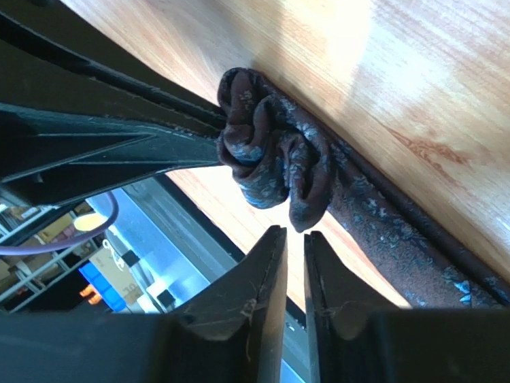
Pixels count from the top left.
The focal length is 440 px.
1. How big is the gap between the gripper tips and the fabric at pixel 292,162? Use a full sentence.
Right now, the fabric at pixel 292,162 is 2.6 cm from the gripper tips.
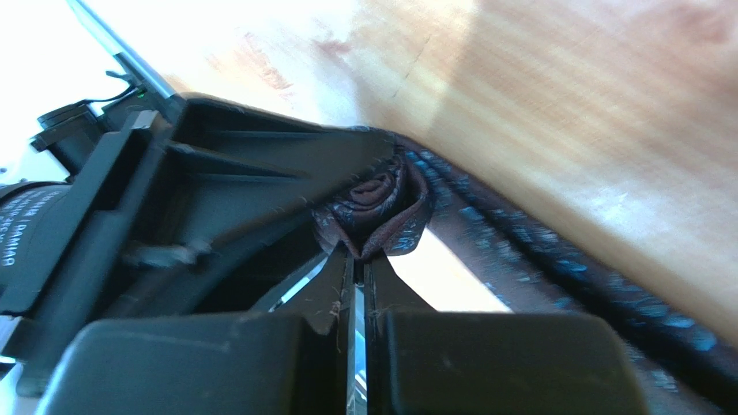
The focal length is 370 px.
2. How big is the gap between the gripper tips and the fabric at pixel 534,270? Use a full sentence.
Right now, the fabric at pixel 534,270 is 6.3 cm from the gripper tips.
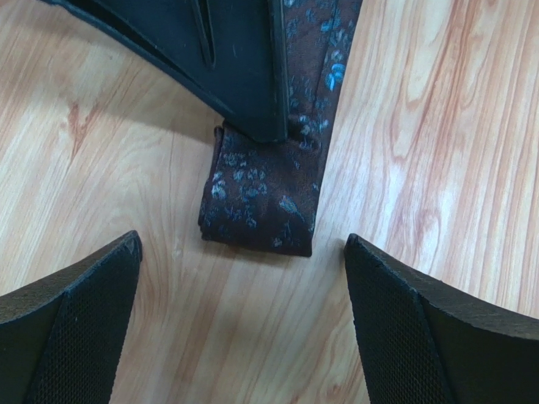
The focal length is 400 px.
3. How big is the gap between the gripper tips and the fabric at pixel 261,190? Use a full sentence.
Right now, the fabric at pixel 261,190 is 2.6 cm from the gripper tips.
